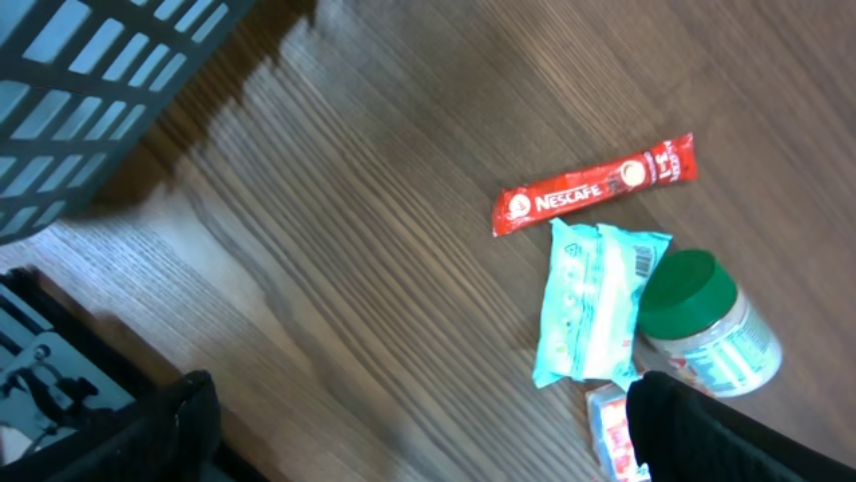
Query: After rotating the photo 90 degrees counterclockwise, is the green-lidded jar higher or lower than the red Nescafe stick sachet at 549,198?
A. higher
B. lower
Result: A
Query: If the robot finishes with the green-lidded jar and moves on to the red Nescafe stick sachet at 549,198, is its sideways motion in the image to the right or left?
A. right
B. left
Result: B
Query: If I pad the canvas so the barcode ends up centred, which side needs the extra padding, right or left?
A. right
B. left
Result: A
